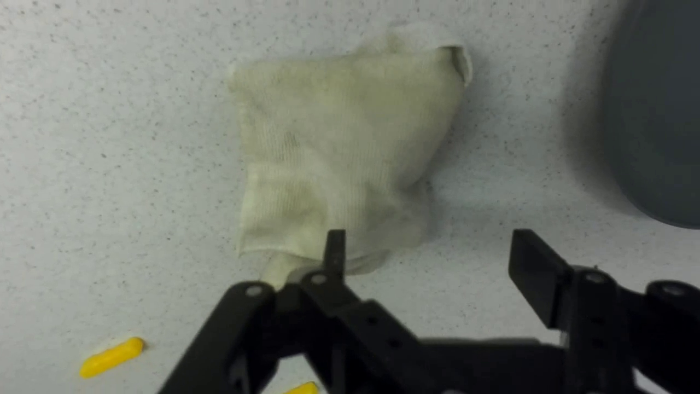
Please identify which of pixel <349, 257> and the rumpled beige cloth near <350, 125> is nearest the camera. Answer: the rumpled beige cloth near <350, 125>
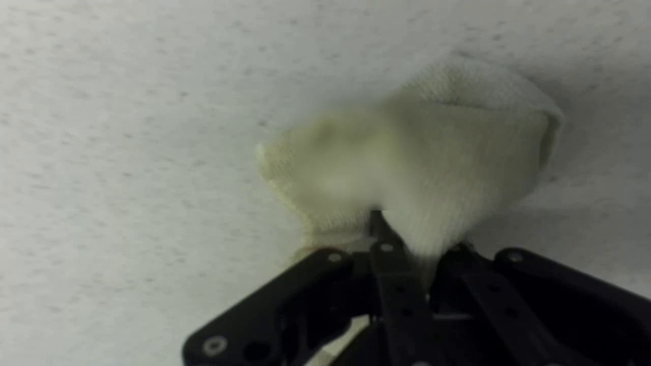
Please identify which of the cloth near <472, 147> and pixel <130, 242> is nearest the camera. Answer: the cloth near <472, 147>
